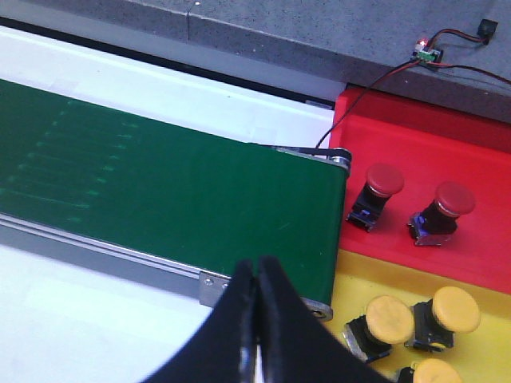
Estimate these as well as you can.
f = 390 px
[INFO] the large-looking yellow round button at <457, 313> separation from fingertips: 26.3 centimetres
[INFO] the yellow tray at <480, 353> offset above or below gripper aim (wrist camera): Down by 21.1 centimetres
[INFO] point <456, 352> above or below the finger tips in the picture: Below
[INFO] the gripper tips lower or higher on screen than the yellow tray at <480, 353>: Higher
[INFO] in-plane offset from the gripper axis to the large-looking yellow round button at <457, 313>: Right by 15.7 centimetres, down by 13.6 centimetres
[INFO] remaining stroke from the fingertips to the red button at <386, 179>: 26.8 centimetres
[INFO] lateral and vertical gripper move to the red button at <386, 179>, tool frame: Right by 12.6 centimetres, down by 6.3 centimetres
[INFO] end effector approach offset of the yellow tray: 19.7 centimetres
